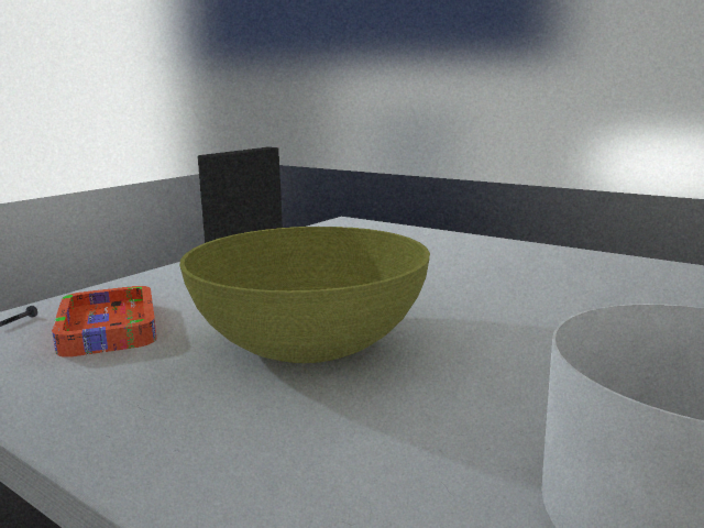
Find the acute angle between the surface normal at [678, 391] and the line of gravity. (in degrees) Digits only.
90

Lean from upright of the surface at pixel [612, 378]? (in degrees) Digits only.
0

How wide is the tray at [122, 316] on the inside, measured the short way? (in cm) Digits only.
5.5

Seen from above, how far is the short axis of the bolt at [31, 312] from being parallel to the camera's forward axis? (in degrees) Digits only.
69

